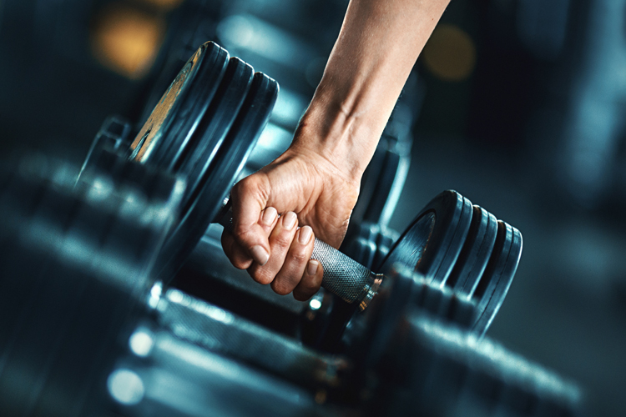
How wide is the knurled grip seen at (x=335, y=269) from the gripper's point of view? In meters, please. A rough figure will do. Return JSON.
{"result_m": 0.03}
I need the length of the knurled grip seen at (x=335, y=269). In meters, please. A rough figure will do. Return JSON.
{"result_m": 0.12}
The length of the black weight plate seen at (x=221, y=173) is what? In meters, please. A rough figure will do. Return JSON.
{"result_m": 0.16}
